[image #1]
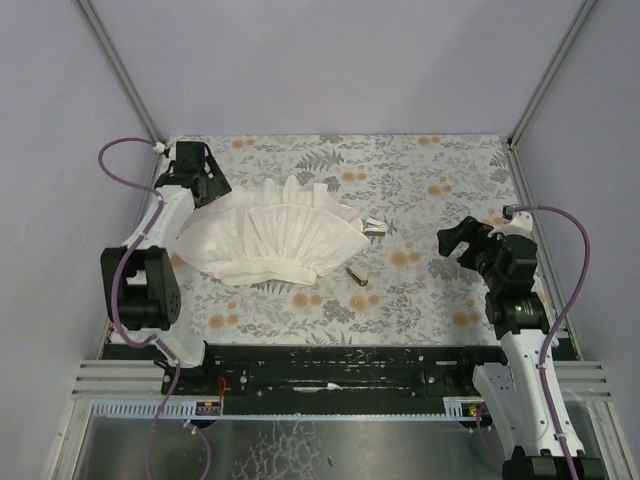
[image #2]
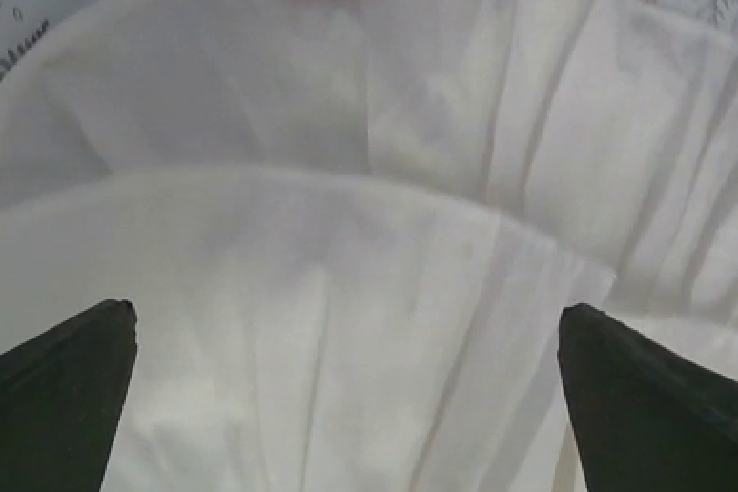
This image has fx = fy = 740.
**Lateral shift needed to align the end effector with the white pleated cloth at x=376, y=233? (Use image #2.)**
Right: 0.9 cm.

